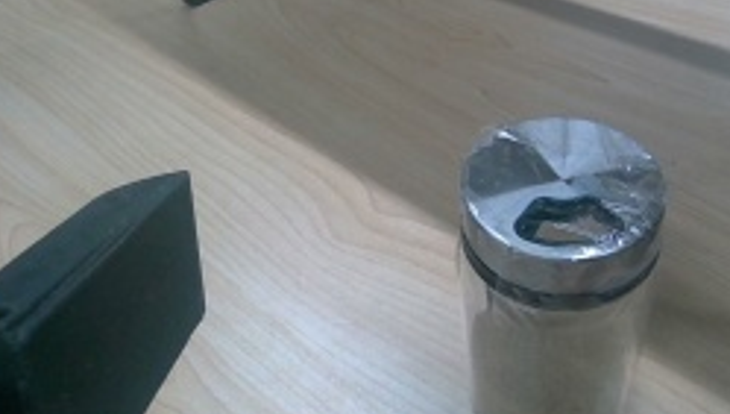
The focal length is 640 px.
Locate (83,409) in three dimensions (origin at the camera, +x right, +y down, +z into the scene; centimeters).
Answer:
(-2.9, 2.1, 7.2)

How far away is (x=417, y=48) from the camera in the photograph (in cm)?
49.7

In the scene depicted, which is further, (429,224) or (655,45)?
(655,45)

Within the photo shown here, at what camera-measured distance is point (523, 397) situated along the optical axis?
9.24 inches

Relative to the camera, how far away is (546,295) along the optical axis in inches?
7.60

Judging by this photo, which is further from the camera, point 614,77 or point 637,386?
point 614,77

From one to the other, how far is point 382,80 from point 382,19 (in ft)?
0.309

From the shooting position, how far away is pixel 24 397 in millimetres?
64

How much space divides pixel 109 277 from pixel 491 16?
19.22 inches

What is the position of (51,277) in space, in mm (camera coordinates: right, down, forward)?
(-32, 7, 71)

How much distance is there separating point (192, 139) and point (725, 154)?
0.348 m

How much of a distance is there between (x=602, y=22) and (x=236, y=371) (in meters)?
0.376

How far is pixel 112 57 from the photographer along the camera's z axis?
1.824ft

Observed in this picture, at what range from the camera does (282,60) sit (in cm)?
51.5

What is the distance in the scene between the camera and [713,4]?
47.8 cm

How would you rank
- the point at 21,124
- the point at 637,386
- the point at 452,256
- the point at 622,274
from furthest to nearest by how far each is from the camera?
the point at 21,124, the point at 452,256, the point at 637,386, the point at 622,274

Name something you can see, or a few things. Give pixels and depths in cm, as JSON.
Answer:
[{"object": "jar", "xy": [558, 286], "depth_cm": 19.0}]

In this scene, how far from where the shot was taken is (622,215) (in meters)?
0.188
